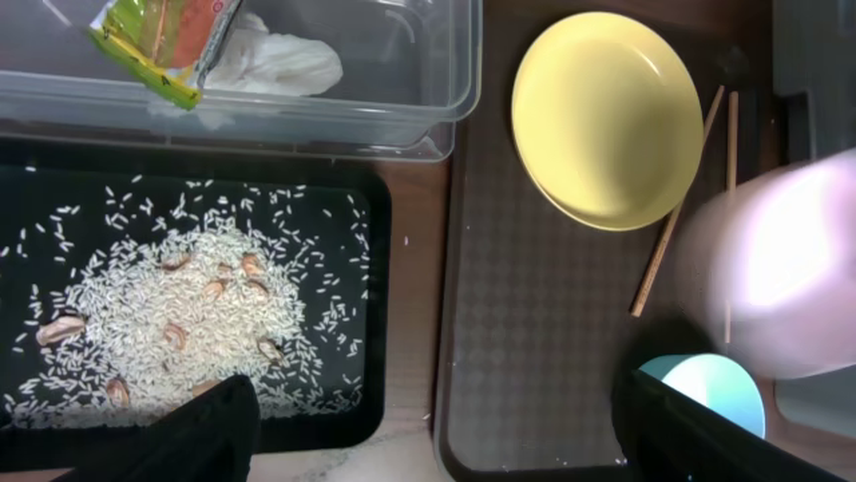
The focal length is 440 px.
**Need to know: does aligning with the black tray located at (x=78, y=168) require a leftward move of the jaws? Answer yes or no.**
Yes.

**Does the light blue bowl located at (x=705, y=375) appear on the right-hand side relative to the gripper? Answer yes or no.**
Yes.

**The light blue bowl: how far in front of the fingers, along the direction the hand points (mm)? A rough figure will do. Tell me briefly.**
Approximately 219 mm.

**How far ahead along the tool axis is the black tray located at (x=78, y=168) from the TCP (mm)? A rough figure will do. Tell me briefly.**
206 mm forward.

